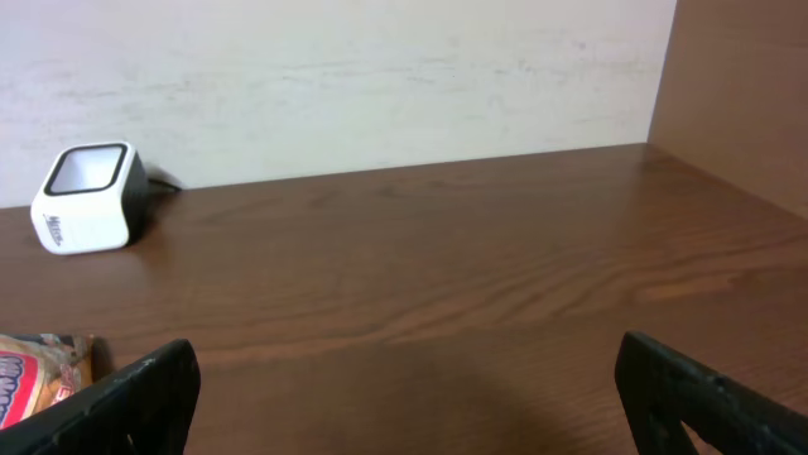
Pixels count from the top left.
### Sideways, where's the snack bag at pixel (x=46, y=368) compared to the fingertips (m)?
0.218 metres left

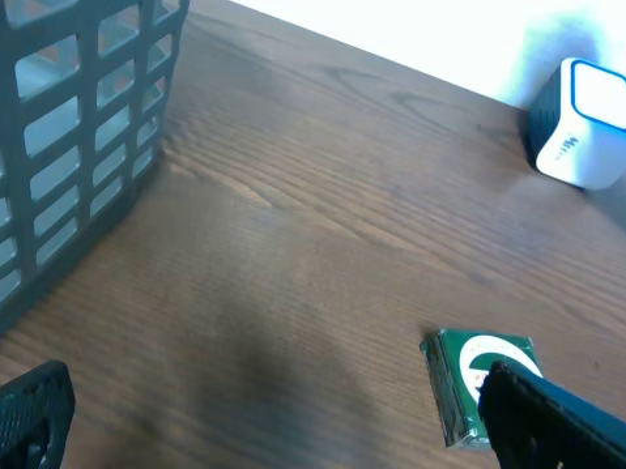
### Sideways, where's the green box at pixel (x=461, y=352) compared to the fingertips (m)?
0.109 metres right

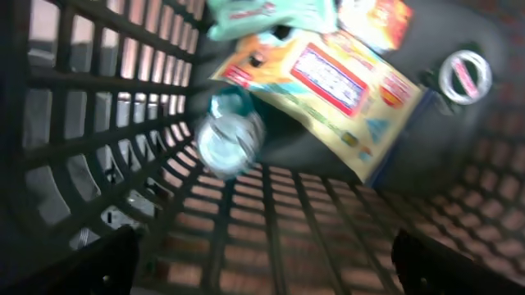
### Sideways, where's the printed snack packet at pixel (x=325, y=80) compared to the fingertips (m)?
0.064 metres right

